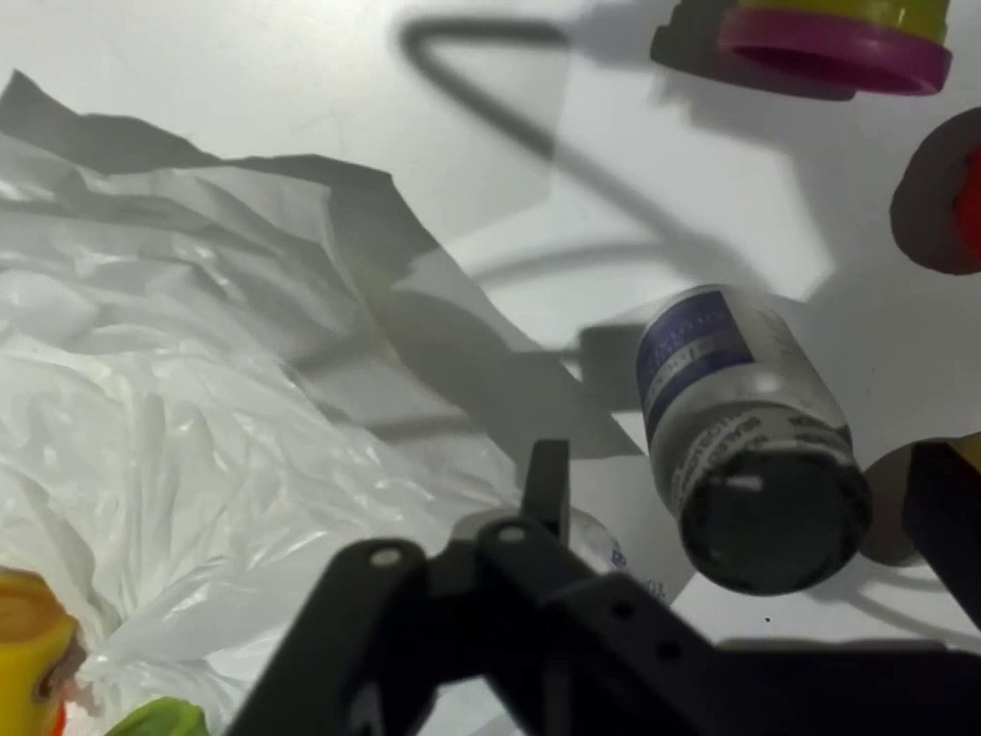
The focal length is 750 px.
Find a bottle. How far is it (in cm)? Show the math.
Position in the image: (738, 379)
Edge pixels: (654, 482), (835, 398)
Size in the image = √((835 − 654)² + (482 − 398)²) = 200 px
True size ≈ 4.5 cm
Depth = focal length × true size / size in the image = 750 × 4.5 / 200 = 16.9 cm
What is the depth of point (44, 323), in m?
0.182
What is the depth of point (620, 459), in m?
0.246
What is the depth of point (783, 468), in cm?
15.1
